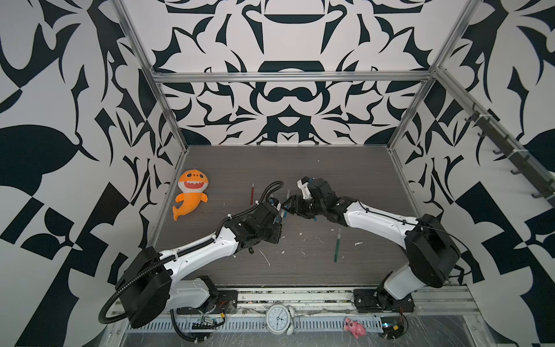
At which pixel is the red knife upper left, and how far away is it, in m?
(251, 198), 1.012 m
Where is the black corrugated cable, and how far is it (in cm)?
(213, 238), 52.0 cm
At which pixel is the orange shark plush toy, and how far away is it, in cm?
(192, 183), 96.6 cm
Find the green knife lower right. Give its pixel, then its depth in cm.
(338, 240), 89.4 cm
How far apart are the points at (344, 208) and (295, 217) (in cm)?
36.3
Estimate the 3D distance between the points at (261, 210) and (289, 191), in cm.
40.9
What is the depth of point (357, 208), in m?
0.602
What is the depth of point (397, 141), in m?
1.213
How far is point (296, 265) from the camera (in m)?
0.837
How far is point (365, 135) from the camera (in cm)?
122.8
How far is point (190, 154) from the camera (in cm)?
121.0
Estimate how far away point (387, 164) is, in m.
1.195
